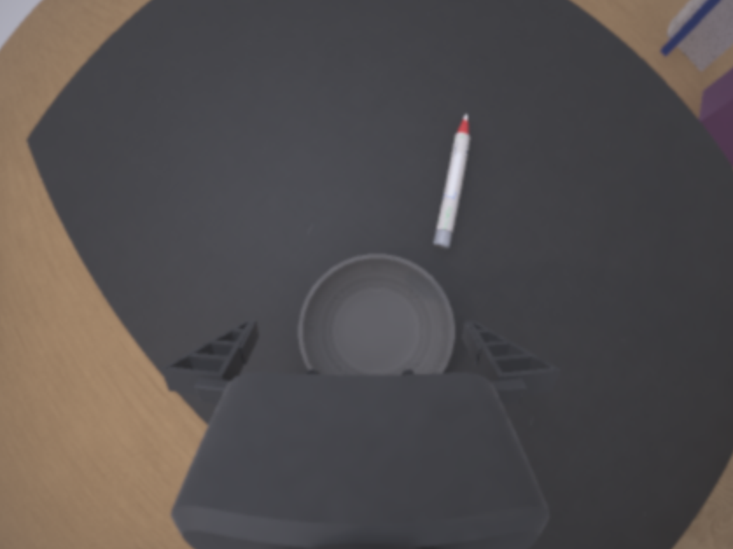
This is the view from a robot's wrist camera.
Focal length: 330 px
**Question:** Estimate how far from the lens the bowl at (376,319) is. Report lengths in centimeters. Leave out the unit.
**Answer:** 28.3

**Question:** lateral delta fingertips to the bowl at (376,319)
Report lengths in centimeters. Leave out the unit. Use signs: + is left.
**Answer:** -1.4

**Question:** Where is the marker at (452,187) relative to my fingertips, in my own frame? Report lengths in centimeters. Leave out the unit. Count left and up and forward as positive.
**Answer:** [-8.2, 5.5, 14.8]

